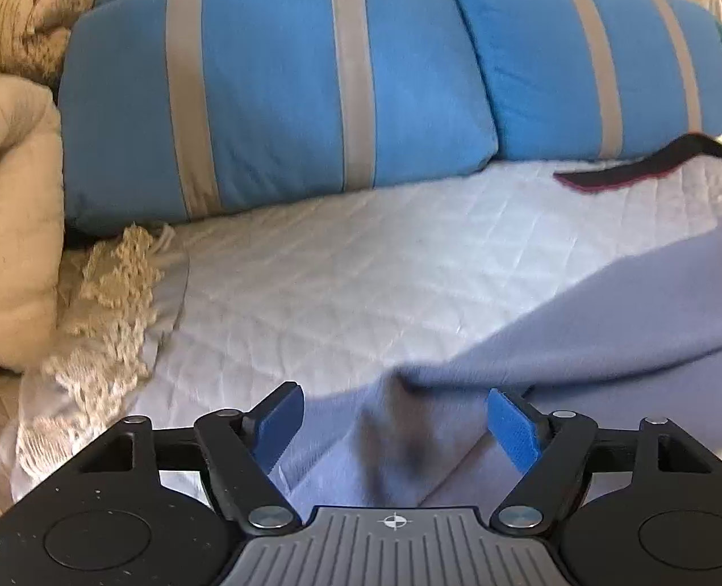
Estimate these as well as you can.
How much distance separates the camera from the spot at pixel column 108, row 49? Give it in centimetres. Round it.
39 centimetres
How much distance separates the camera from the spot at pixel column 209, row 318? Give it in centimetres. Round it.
34 centimetres
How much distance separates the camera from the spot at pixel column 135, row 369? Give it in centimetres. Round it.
28 centimetres
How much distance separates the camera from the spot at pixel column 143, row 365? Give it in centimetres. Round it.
28 centimetres
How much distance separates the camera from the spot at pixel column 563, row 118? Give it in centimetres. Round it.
52 centimetres
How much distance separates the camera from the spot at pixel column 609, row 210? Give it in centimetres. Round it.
43 centimetres
